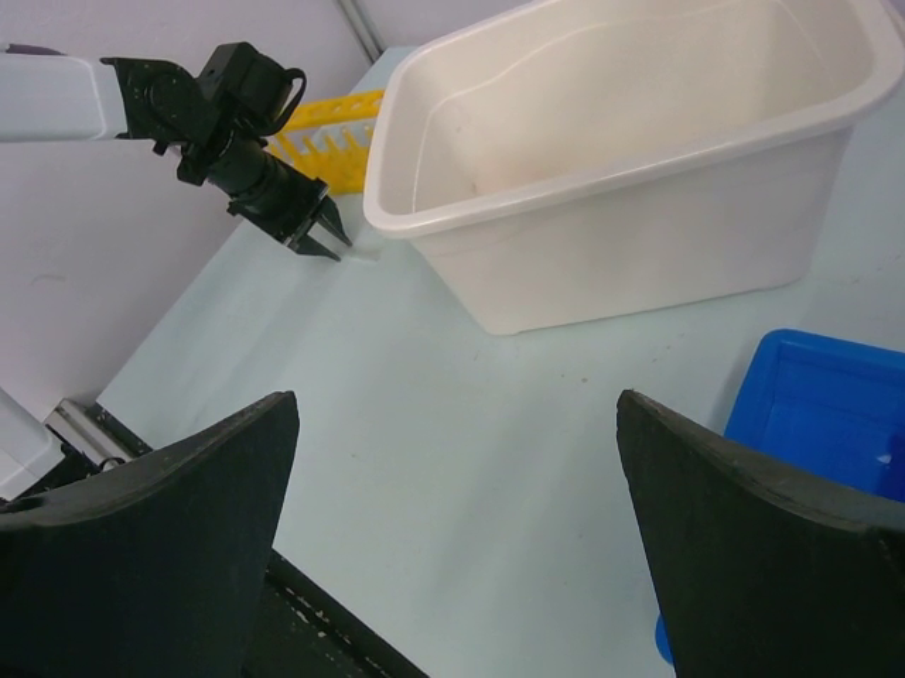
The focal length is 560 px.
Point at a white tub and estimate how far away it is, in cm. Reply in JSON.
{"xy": [526, 194], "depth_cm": 33.6}
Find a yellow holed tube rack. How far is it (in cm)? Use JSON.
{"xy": [318, 141], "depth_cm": 75.3}
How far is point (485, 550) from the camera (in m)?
0.41
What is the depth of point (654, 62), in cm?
48.2
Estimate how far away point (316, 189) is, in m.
0.58
